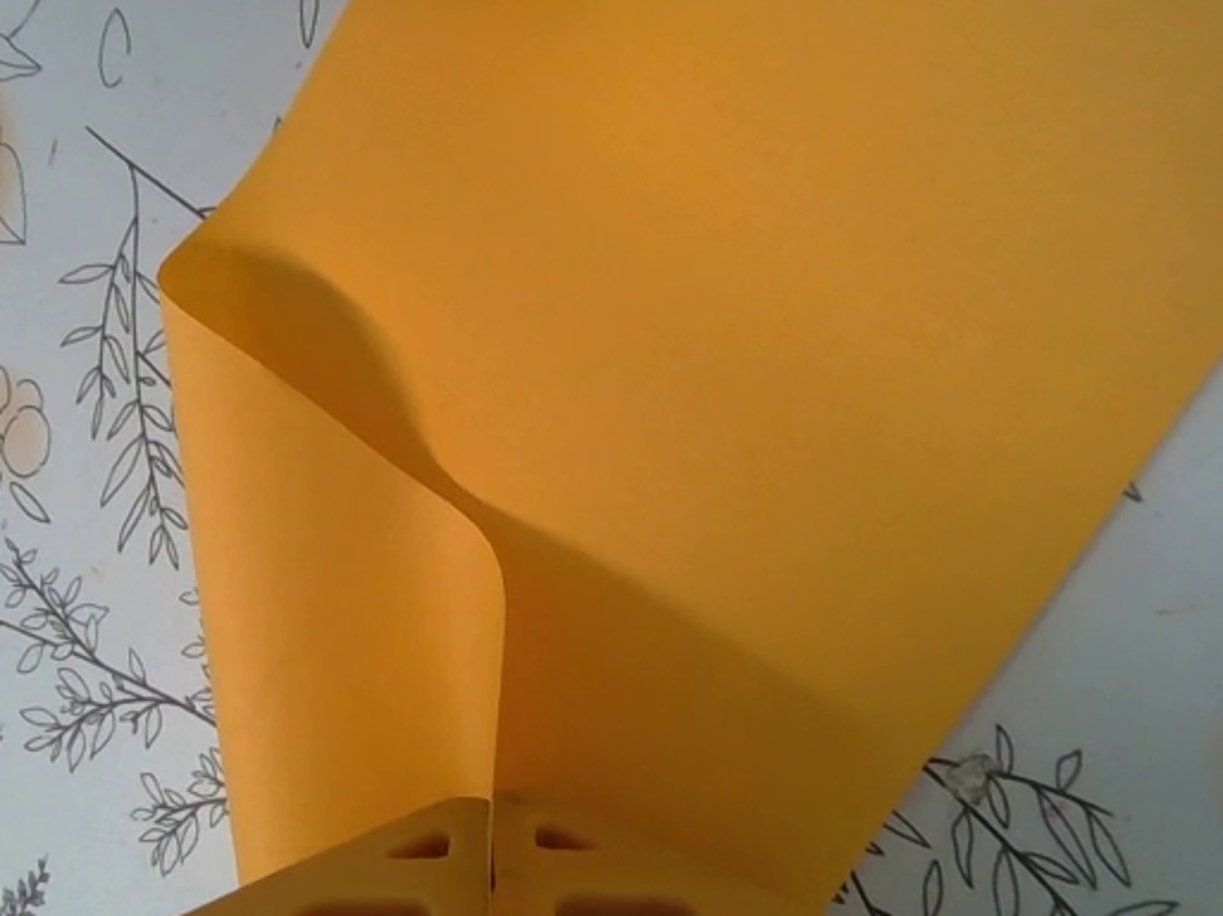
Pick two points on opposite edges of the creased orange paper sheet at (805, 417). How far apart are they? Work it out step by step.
Real size ~ 10.1 cm
Endpoints: (179, 417), (1171, 417)
Size in pixels = 1171 - 179 = 992 px
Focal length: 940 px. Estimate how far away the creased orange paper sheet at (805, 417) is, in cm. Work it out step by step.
Depth = focal length * real size / size in pixels = 940 * 10.1 / 992 = 9.6 cm
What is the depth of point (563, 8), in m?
0.10
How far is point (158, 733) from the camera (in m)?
0.12
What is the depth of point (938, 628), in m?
0.08
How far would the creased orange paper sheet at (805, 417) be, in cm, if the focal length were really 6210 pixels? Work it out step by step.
Depth = focal length * real size / size in pixels = 6210 * 10.1 / 992 = 63.2 cm
